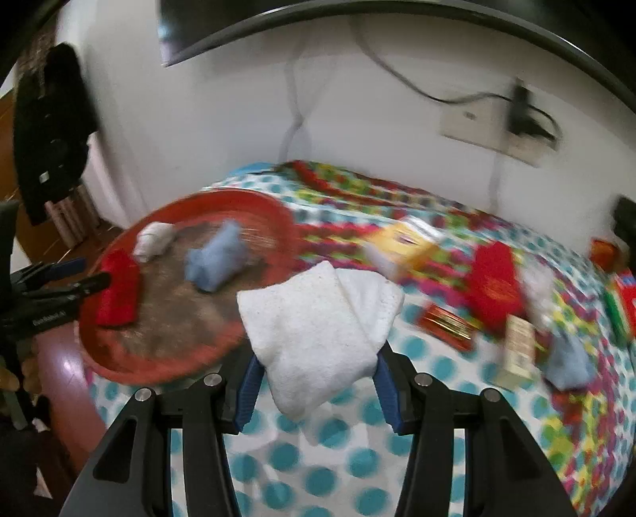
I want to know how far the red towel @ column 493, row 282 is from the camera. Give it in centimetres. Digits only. 19.1
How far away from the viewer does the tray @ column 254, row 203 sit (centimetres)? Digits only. 35.0
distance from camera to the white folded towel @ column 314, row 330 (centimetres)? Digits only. 9.1
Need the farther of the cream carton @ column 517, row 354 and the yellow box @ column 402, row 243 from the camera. yellow box
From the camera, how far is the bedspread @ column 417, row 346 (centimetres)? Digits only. 19.7
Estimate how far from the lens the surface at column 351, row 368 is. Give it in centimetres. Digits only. 8.7
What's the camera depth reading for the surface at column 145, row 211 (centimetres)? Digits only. 100.6
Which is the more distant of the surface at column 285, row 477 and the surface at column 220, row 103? surface at column 220, row 103
